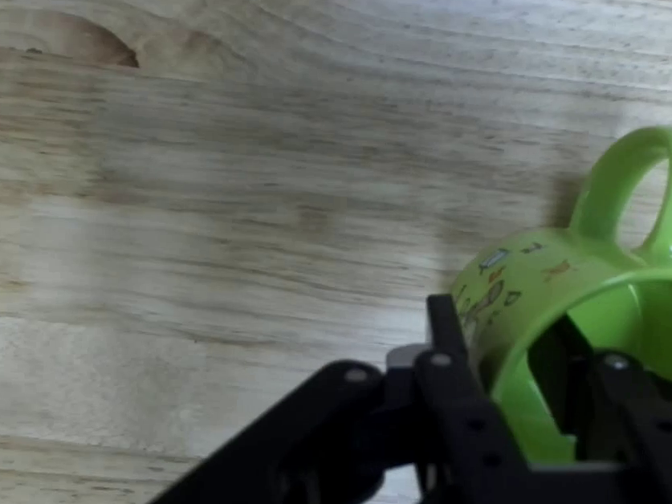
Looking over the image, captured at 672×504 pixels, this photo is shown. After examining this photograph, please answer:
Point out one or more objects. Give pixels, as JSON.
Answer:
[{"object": "mug", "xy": [643, 296]}]

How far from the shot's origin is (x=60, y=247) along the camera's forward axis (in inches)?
9.48

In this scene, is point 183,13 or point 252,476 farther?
point 183,13

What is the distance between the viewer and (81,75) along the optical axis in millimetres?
229

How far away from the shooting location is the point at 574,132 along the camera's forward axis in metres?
0.219

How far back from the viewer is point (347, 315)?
237mm

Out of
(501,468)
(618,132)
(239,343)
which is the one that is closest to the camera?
(501,468)

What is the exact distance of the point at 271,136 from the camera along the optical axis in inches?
8.97

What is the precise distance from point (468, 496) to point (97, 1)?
21.8 centimetres

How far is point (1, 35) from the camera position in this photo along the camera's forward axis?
0.751ft

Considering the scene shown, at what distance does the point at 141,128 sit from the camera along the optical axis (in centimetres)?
23.1

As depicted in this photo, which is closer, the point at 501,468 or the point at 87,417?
the point at 501,468

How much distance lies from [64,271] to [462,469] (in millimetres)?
202

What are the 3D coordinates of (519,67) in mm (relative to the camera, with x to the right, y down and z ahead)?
(69, -69, 217)

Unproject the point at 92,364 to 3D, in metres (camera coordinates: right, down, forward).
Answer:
(-0.098, 0.046, 0.248)

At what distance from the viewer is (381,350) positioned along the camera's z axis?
0.239m

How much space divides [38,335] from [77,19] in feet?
0.402
